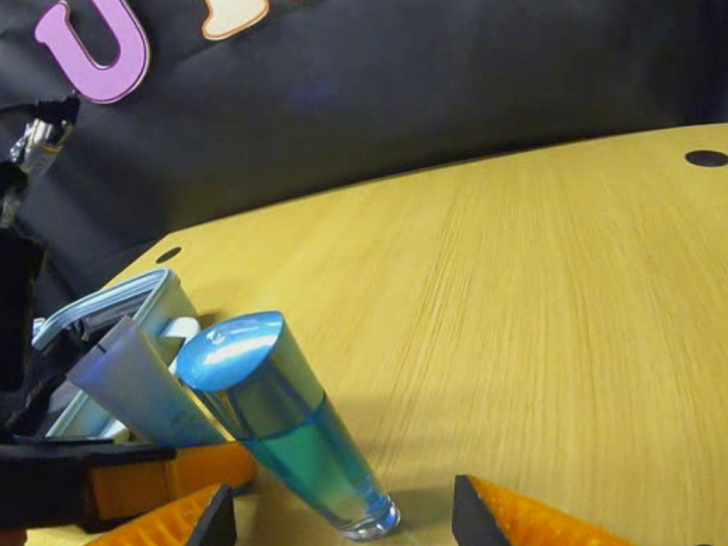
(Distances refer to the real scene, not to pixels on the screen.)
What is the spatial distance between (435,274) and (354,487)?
0.276 m

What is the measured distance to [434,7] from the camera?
536mm

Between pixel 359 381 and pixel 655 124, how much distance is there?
0.595 meters

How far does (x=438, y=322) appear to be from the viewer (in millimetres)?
346

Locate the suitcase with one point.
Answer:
(128, 306)

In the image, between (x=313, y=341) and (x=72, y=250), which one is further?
(x=72, y=250)

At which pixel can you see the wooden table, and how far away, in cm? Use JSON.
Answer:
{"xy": [633, 313], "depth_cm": 26.6}

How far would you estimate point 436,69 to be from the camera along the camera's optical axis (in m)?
0.594

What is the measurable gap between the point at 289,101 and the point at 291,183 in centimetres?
16.6

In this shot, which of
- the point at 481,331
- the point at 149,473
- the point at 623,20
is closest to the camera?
the point at 149,473

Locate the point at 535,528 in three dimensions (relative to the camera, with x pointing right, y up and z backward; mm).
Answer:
(51, -82, -105)

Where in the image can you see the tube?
[135, 383]

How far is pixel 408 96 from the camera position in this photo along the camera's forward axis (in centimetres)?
62.9

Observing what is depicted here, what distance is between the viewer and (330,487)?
0.156 metres

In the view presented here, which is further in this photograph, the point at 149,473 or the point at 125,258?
the point at 125,258

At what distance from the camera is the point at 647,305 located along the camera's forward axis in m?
0.267

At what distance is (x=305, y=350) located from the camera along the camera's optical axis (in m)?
0.379

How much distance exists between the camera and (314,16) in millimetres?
585

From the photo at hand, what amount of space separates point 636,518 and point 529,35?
0.633m

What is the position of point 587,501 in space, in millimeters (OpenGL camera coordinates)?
(108, -119, -169)
